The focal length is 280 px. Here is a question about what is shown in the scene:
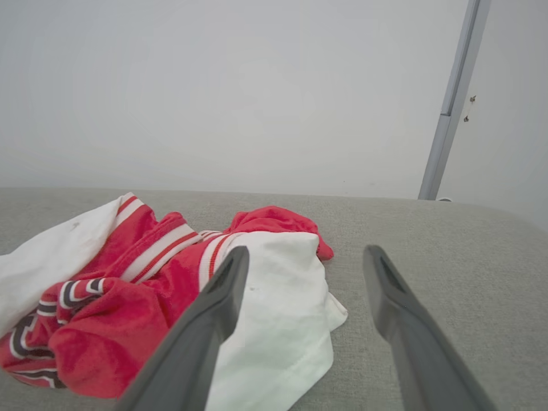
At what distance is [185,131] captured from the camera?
0.555 meters

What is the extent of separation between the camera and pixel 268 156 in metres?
0.562

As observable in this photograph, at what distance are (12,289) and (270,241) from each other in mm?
156

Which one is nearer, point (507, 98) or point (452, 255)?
point (452, 255)

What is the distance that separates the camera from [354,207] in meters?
0.383

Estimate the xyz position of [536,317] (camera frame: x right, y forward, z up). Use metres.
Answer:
(0.226, 0.220, -0.097)

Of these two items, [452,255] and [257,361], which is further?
[452,255]

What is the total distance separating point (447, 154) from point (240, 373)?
588mm

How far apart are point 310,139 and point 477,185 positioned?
15.45 inches

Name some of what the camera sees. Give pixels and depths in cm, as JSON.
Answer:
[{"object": "garment", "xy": [134, 285], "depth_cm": 17.8}]

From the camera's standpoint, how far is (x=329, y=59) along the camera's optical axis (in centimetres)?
47.1

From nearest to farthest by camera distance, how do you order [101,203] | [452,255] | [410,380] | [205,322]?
[410,380] → [205,322] → [452,255] → [101,203]

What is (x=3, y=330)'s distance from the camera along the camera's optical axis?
0.165 metres

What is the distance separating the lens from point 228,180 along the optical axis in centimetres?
59.6

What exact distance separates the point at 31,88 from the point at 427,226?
0.716 meters

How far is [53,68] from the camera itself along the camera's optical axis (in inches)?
20.47

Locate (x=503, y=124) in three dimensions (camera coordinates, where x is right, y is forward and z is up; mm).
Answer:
(460, 521, 162)

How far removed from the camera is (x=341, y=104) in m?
0.503
